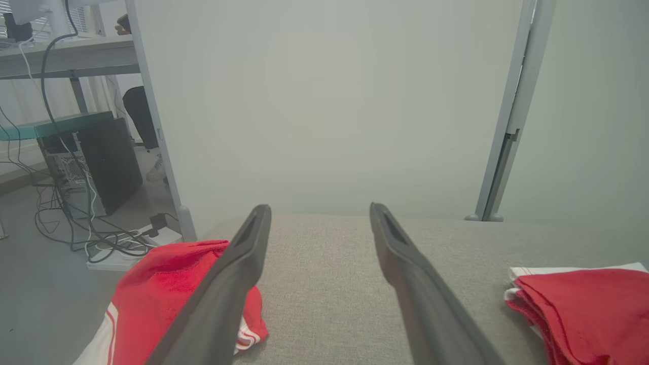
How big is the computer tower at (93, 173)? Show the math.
Actual size ~ 46.7 cm
Opposite edges: (80, 126), (106, 215)
Apparent size = sqrt((106 - 80)**2 + (215 - 126)**2) = 93 px
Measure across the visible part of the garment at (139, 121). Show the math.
Actual size ~ 34.4 cm
Opposite edges: (131, 88), (147, 149)
Apparent size = sqrt((147 - 131)**2 + (149 - 88)**2) = 63 px
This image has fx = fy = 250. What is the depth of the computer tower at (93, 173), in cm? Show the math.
Depth = focal length * actual size / apparent size = 250 * 46.7 / 93 = 125.5 cm
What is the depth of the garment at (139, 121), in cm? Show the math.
Depth = focal length * actual size / apparent size = 250 * 34.4 / 63 = 136.5 cm
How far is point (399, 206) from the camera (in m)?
0.779
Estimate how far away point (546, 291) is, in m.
0.244
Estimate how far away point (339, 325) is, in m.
0.269
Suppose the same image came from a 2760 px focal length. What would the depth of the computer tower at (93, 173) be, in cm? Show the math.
Depth = focal length * actual size / apparent size = 2760 * 46.7 / 93 = 1385.9 cm
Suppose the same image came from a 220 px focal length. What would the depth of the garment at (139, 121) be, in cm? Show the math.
Depth = focal length * actual size / apparent size = 220 * 34.4 / 63 = 120.1 cm
